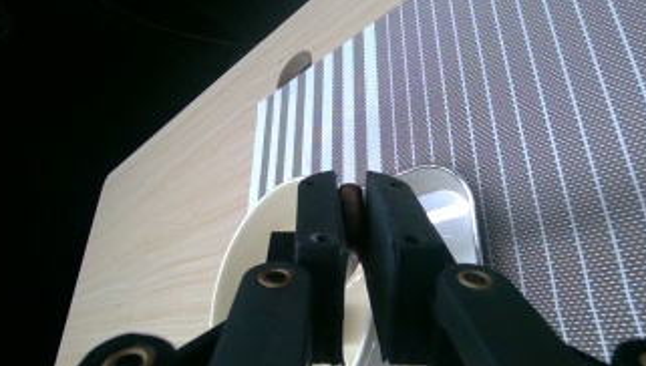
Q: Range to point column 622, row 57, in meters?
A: about 0.197 m
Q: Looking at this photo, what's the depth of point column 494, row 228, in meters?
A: about 0.216 m
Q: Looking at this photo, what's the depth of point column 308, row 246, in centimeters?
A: about 7.8 cm
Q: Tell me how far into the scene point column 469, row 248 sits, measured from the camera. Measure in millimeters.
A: about 219 mm
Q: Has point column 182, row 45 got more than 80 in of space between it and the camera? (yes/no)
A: no
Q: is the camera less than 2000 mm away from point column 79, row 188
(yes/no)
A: yes
